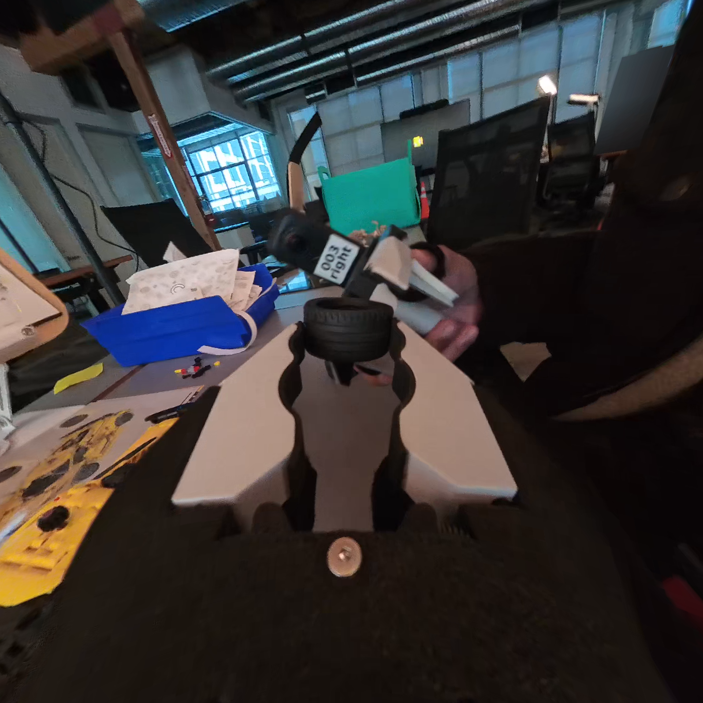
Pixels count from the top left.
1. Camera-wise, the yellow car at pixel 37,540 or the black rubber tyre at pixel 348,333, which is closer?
the black rubber tyre
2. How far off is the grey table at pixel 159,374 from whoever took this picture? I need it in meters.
0.514 meters
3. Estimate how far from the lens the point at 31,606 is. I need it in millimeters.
165 millimeters
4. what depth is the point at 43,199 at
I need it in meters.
3.345 meters
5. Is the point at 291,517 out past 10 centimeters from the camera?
yep
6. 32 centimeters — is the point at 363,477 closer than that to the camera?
yep
